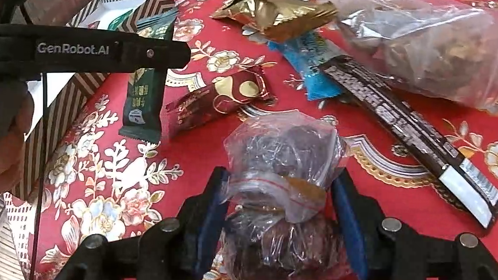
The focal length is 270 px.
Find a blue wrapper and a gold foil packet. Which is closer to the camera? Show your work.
Blue wrapper: at (308, 50), depth: about 18.1 cm
Gold foil packet: at (279, 17), depth: about 15.4 cm
Comparison: 15.4 < 18.1
Closer: gold foil packet
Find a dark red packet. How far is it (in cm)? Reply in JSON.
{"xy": [226, 94], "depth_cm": 19.2}
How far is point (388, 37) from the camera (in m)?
0.134
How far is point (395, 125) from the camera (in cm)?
13.7
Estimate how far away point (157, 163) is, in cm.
17.8
